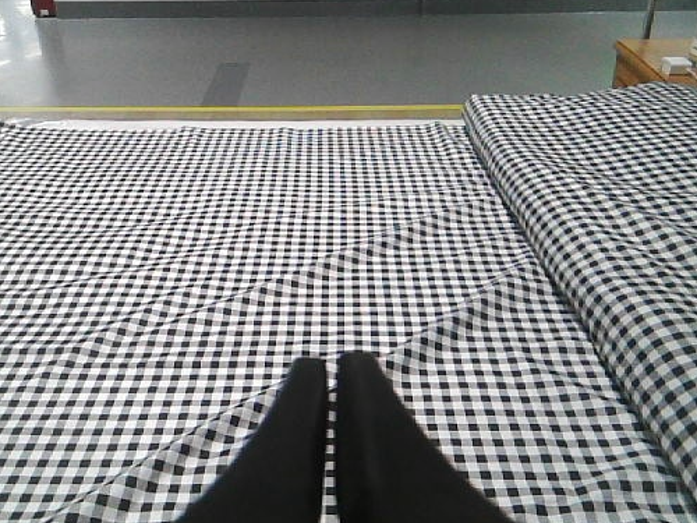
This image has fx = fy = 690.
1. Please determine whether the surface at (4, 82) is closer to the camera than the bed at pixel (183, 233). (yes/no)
No
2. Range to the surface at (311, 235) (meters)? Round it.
I'd estimate 1.06 m.
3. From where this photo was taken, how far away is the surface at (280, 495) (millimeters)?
Maybe 75 mm.
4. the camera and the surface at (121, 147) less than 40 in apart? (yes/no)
No
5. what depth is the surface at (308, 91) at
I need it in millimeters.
Looks like 3278 mm.
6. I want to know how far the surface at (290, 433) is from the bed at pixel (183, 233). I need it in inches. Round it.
Estimated: 40 in.
